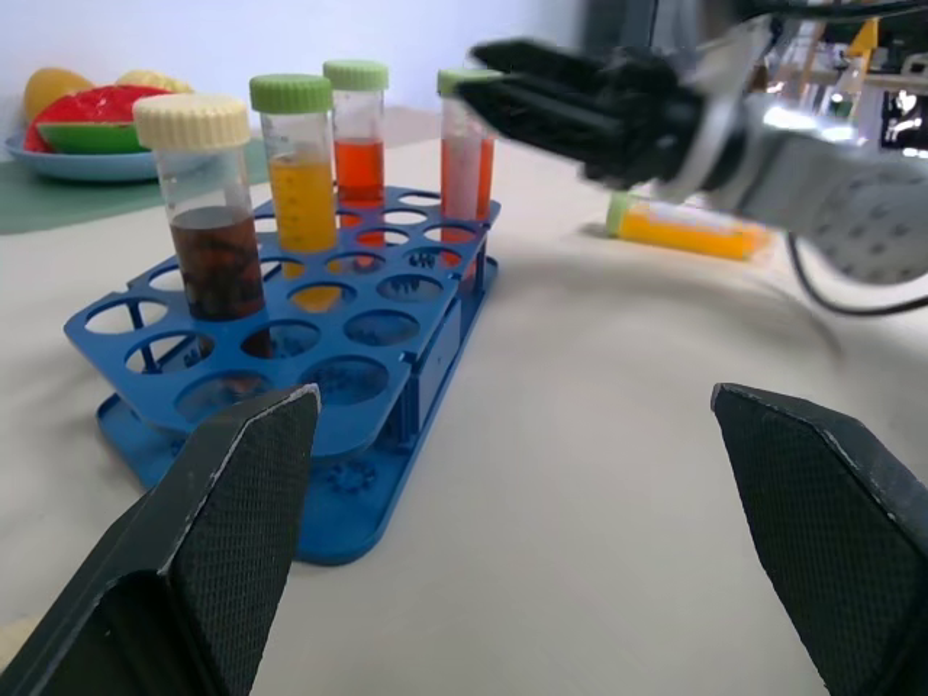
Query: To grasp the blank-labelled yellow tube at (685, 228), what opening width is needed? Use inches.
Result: I'd put it at 1.3 inches.
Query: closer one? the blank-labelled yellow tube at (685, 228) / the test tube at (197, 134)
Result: That's the test tube.
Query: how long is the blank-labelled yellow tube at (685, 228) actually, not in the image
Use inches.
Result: I'd say 4.5 inches.
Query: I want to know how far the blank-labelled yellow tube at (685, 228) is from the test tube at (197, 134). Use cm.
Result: About 34.7 centimetres.
